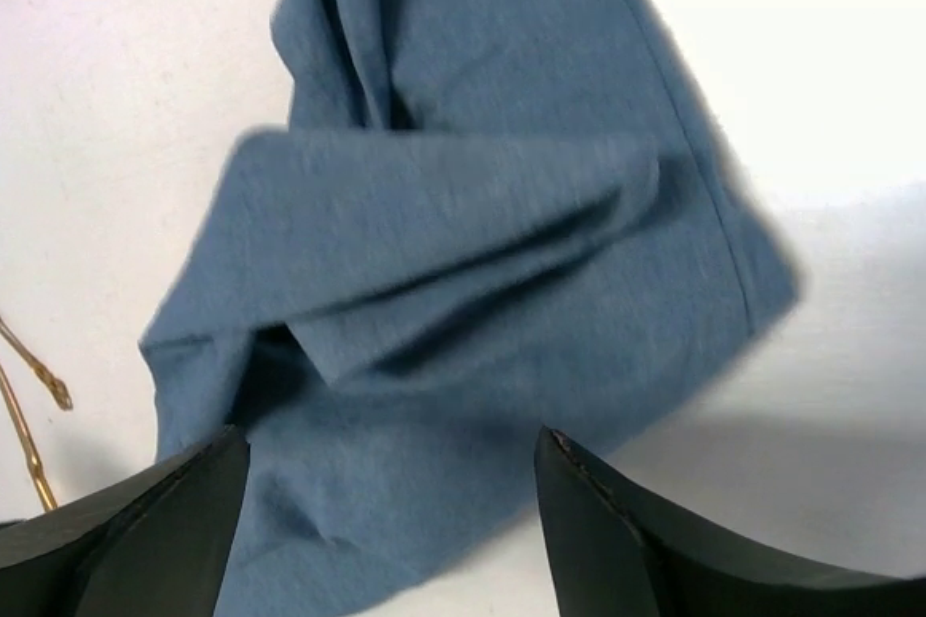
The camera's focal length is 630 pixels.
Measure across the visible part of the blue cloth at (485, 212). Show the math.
Real span ≈ 22.7 cm
Opposite edges: (157, 388), (696, 101)
Span in pixels = sqrt((696 - 157)^2 + (388 - 101)^2) = 611 px
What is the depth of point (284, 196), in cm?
19.5
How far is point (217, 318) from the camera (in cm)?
22.2
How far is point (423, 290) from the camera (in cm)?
19.0
